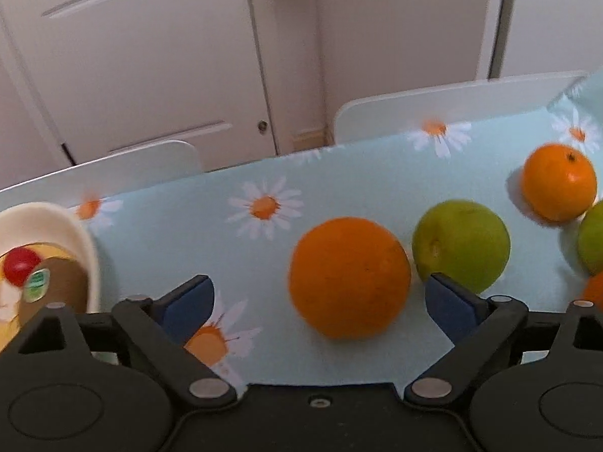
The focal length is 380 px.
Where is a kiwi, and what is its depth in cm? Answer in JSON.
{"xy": [54, 289], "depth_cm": 16.8}
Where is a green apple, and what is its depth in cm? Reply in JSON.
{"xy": [462, 246], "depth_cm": 17.5}
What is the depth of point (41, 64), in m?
0.892
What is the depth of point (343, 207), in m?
0.252
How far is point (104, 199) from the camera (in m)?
0.267
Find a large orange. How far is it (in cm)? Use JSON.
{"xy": [350, 276], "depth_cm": 16.6}
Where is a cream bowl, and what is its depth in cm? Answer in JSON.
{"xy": [68, 236], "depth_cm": 21.8}
